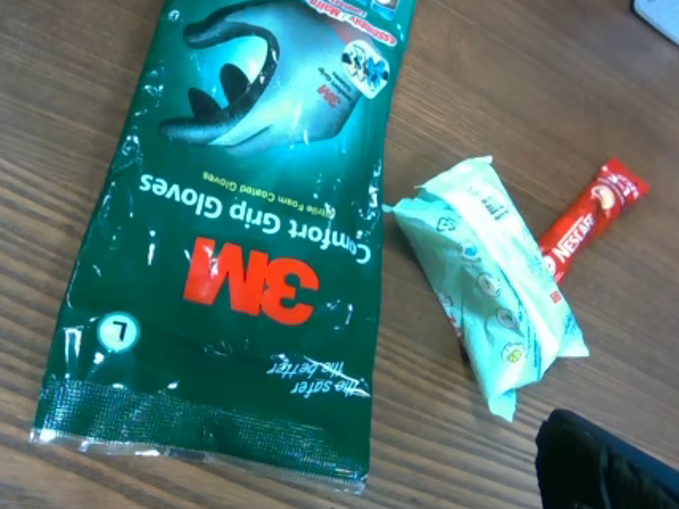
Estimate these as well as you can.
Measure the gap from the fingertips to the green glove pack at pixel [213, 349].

Close to 0.120 m.

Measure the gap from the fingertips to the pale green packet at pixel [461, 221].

Close to 0.192 m.

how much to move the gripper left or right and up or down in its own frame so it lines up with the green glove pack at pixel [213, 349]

The in-plane displacement from the gripper axis to the green glove pack at pixel [213, 349] amounts to 0.022 m to the left and 0.055 m down.

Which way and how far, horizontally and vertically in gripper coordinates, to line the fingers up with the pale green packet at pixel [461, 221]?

You'd move 0.095 m to the right and 0.022 m down.

